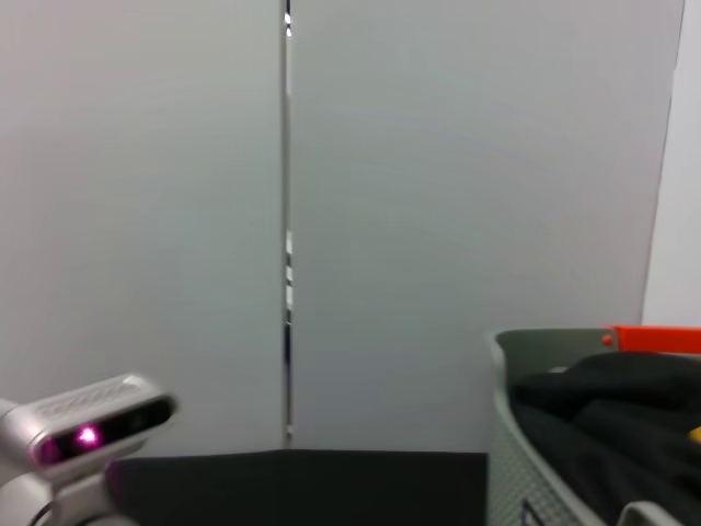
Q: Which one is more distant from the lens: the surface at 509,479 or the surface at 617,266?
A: The surface at 617,266.
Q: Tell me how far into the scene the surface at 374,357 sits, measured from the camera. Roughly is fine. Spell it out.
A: Seventy-three centimetres.
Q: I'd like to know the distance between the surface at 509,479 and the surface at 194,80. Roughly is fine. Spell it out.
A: Forty-six centimetres.
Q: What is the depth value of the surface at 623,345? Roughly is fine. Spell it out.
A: Sixty-one centimetres.
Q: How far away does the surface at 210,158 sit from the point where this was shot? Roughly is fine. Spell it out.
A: Sixty-seven centimetres.
